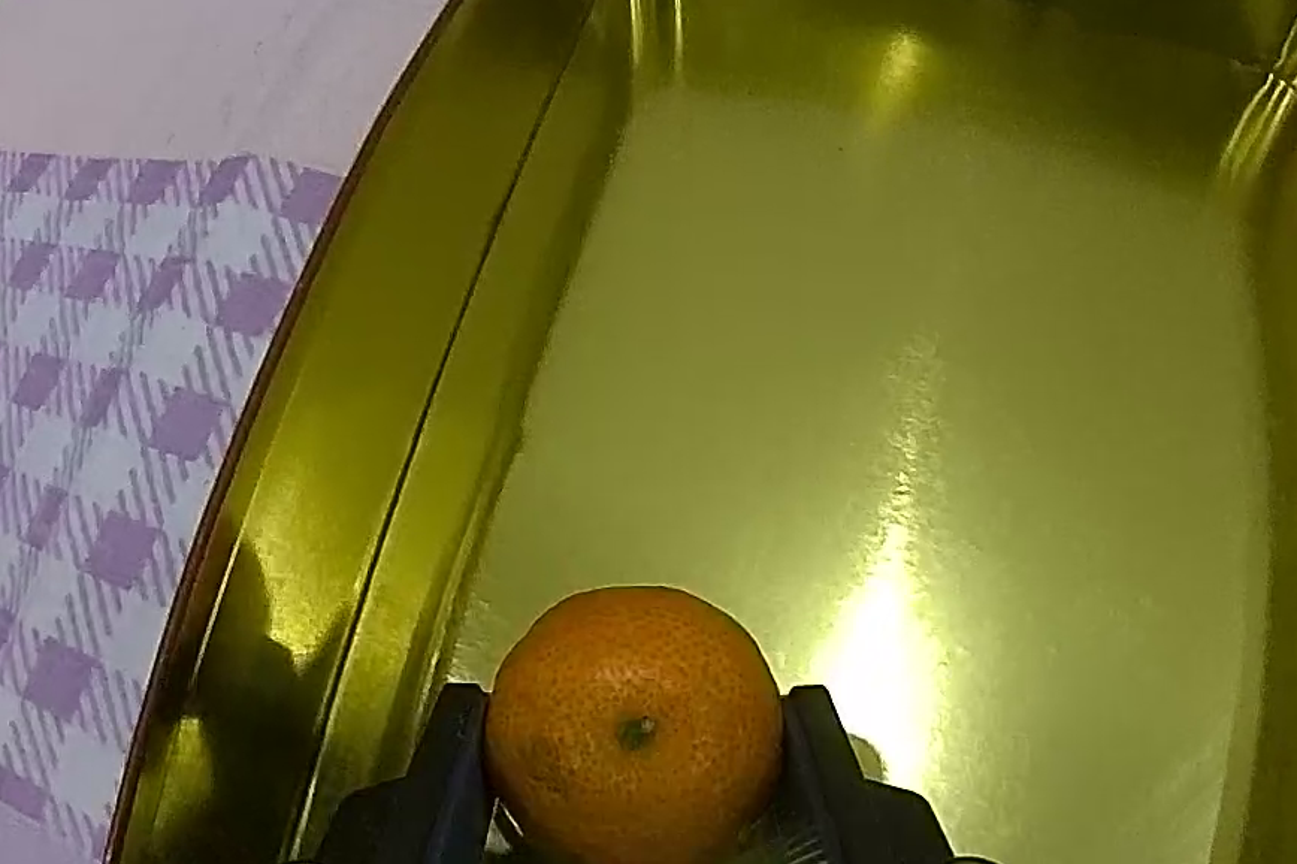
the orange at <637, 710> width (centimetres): 3.6
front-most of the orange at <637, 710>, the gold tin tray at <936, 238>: orange
